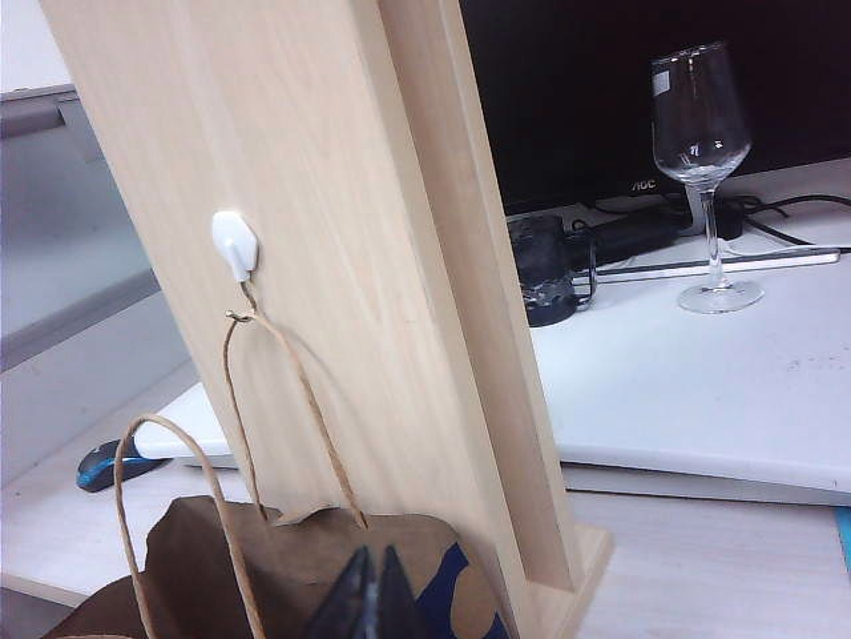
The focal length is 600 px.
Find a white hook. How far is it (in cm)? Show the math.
Position in the image: (234, 240)
Edges: (218, 212), (252, 269)
Apparent span = sqrt((252 - 218)^2 + (269 - 212)^2) = 66 px
True span ≈ 3.1 cm
Distance = focal length * true span / apparent span = 600 * 3.1 / 66 = 28.2 cm
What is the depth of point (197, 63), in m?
0.258
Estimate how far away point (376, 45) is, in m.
0.216
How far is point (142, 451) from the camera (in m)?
0.631
